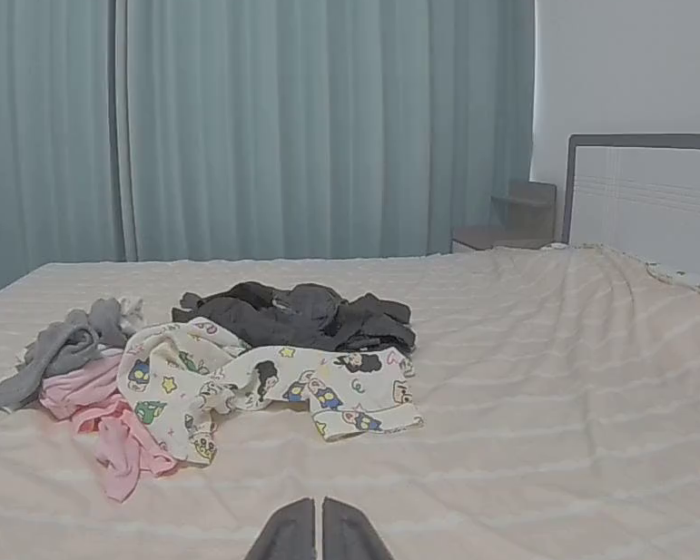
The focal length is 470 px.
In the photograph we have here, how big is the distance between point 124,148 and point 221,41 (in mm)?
547

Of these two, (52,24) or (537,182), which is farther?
(537,182)

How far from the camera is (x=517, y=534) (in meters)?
0.434

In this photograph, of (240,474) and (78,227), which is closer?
(240,474)

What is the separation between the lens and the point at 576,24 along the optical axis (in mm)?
1586

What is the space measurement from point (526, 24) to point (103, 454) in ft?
7.160

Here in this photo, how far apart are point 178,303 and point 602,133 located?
149.7 centimetres

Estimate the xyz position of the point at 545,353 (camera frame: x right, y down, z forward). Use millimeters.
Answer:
(367, 139, 850)

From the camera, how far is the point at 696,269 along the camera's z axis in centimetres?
113.4

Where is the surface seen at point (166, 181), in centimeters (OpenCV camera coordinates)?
(-69.9, -37.8, 168.9)

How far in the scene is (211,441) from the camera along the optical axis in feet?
1.820

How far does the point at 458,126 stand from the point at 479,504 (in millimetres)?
1745

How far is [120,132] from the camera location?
1.598m

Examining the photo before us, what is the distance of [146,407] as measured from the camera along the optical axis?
1.866ft

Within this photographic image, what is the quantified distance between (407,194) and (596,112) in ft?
2.613

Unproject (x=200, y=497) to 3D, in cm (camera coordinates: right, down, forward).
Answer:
(-16.2, 24.2, 47.6)

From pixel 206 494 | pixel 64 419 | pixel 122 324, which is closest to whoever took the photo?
pixel 206 494

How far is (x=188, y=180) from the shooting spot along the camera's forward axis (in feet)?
5.598

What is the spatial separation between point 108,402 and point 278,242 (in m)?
1.276

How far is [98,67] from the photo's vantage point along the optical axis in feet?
4.964

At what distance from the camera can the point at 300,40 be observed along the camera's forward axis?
165.7 centimetres

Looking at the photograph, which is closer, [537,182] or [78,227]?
[78,227]

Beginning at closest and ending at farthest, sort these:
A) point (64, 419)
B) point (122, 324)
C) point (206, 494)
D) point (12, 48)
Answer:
1. point (206, 494)
2. point (64, 419)
3. point (122, 324)
4. point (12, 48)
